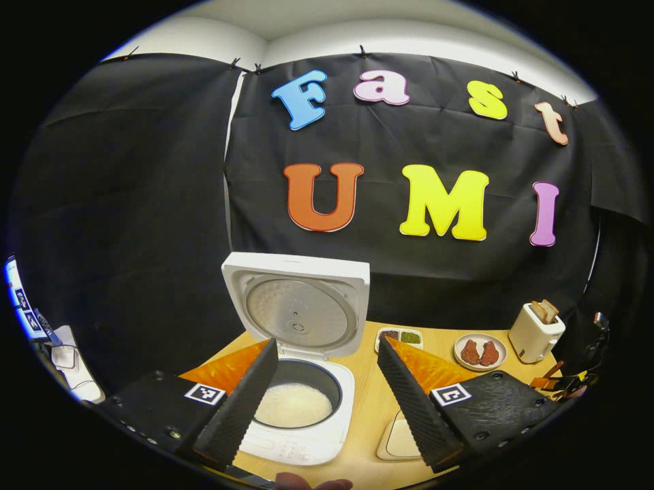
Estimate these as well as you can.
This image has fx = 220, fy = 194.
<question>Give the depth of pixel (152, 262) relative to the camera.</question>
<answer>0.607m.</answer>
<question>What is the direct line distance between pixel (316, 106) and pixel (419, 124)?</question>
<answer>0.423m.</answer>
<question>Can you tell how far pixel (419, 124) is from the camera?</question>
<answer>0.639m.</answer>
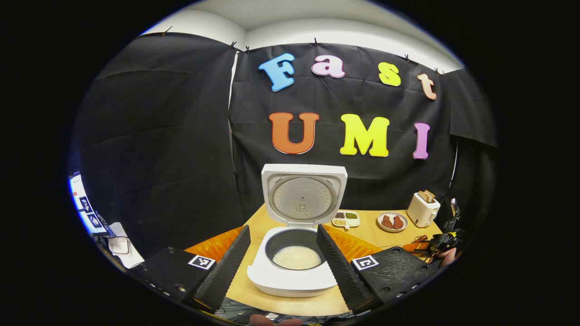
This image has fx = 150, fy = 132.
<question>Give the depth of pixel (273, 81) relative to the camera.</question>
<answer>0.821m.</answer>
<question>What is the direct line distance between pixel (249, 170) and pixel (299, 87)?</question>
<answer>0.717m.</answer>
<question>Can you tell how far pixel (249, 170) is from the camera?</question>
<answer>0.974m.</answer>
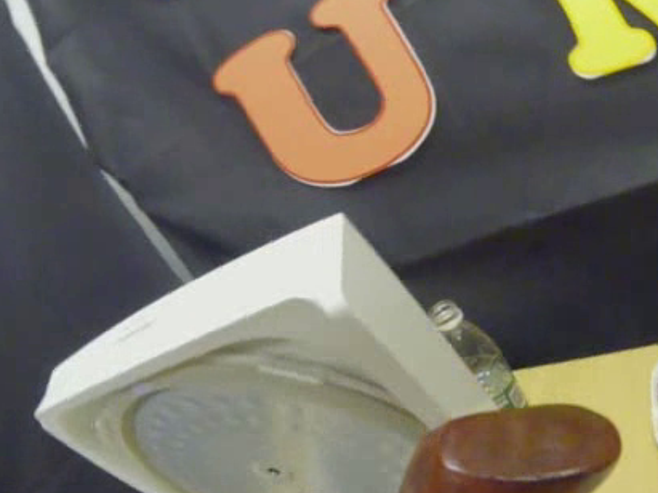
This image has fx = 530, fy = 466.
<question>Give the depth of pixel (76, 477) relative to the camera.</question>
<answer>0.920m.</answer>
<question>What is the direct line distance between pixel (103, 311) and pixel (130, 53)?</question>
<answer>0.479m.</answer>
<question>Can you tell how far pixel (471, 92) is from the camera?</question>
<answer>0.622m.</answer>
